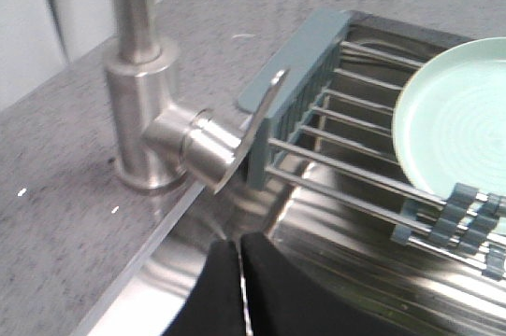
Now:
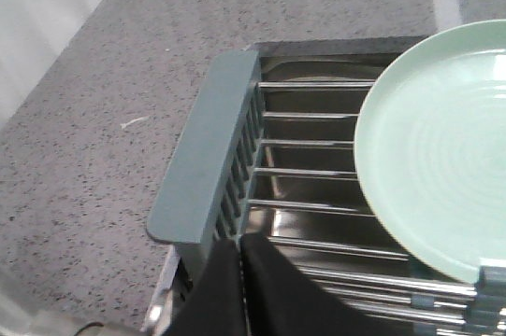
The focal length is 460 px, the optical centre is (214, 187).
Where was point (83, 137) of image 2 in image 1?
[202, 35]
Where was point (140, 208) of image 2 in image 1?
[234, 89]
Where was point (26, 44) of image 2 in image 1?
out of view
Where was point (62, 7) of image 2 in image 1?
out of view
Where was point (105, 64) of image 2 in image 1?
out of view
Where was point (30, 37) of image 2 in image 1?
out of view
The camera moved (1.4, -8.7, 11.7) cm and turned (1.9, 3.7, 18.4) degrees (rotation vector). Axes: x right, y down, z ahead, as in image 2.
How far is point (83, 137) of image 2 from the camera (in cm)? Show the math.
Match in image 1: (202, 35)
Lens distortion: small
Corrected for the turn = (202, 35) rotated by (-1.9, -3.7, -18.4) degrees = (128, 67)
Disparity in y = 67 - 137 = -70 px
Pixels from centre = 67 - 187 = -120 px
Depth = (focal length * move down - pixels from centre * move ahead) / disparity = (460 * (-8.7) - (-120) * 11.7) / (-70) = (-4002 - (-1404)) / (-70) = -2598 / (-70) = 37.1 cm
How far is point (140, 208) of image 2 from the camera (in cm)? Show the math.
Match in image 1: (234, 89)
Lens distortion: small
Corrected for the turn = (234, 89) rotated by (-1.9, -3.7, -18.4) degrees = (175, 108)
Disparity in y = 108 - 208 = -100 px
Pixels from centre = 108 - 187 = -79 px
Depth = (focal length * move down - pixels from centre * move ahead) / disparity = (460 * (-8.7) - (-79) * 11.7) / (-100) = (-4002 - (-924.3)) / (-100) = -3077.7 / (-100) = 30.8 cm
